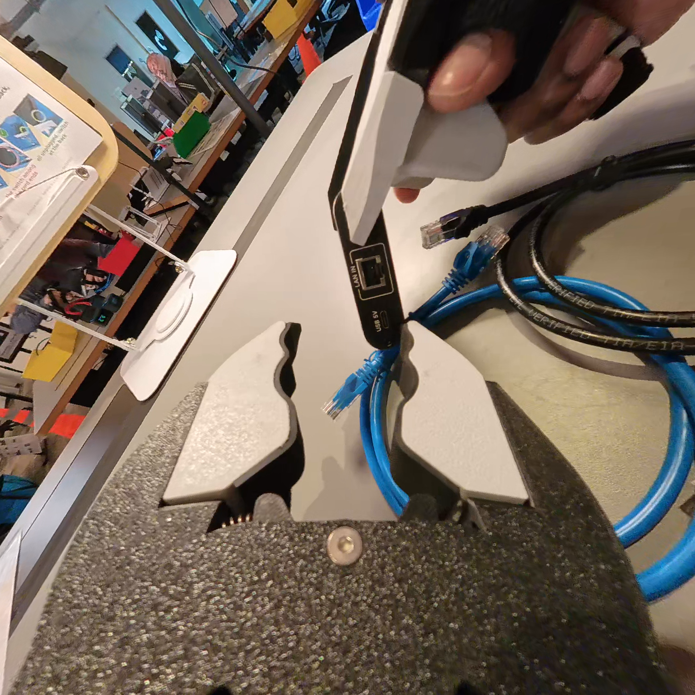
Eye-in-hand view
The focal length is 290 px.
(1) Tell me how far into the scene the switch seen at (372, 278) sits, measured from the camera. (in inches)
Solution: 5.4
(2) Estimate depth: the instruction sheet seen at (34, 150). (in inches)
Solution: 12.8
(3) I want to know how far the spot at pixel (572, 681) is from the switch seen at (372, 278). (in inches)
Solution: 5.0
